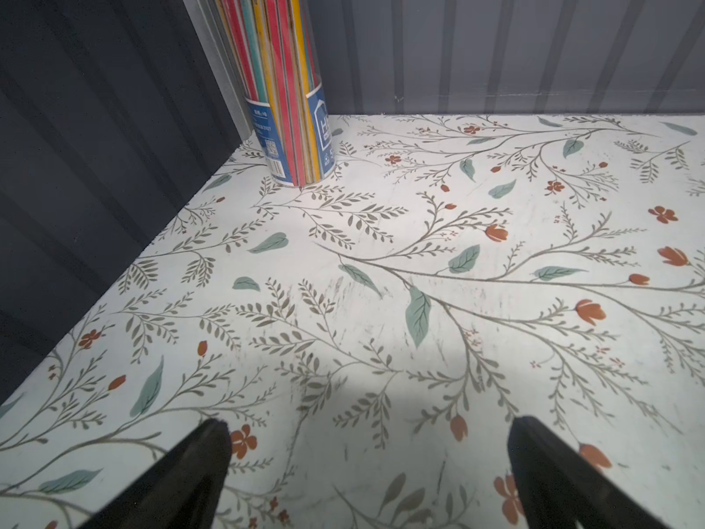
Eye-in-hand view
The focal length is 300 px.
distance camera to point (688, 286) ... 6.5 inches
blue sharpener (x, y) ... Not found
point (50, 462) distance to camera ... 6.4 inches
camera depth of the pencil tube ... 9.5 inches
